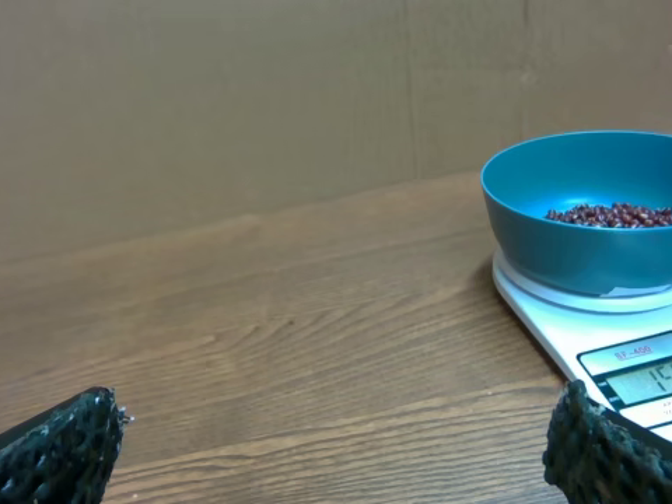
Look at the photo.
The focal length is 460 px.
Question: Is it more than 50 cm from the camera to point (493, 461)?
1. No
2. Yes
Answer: 1. No

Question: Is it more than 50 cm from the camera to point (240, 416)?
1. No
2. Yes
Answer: 1. No

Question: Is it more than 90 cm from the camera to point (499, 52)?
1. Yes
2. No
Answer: 2. No

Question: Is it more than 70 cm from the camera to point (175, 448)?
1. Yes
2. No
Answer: 2. No

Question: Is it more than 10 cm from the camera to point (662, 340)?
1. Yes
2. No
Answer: 1. Yes

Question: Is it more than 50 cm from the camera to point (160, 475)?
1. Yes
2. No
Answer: 2. No

